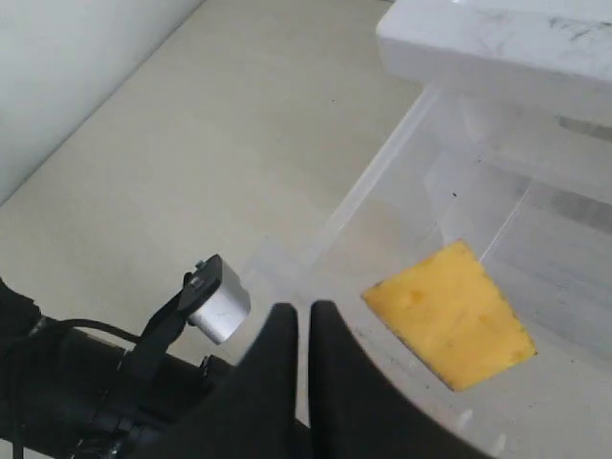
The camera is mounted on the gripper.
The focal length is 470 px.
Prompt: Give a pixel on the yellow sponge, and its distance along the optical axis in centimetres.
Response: <449, 326>, 15.0 cm

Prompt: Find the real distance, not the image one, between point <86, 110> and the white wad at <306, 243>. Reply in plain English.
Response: No white wad in view, so I can't say.

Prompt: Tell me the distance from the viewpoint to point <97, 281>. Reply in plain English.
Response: About 49.8 cm from the camera.

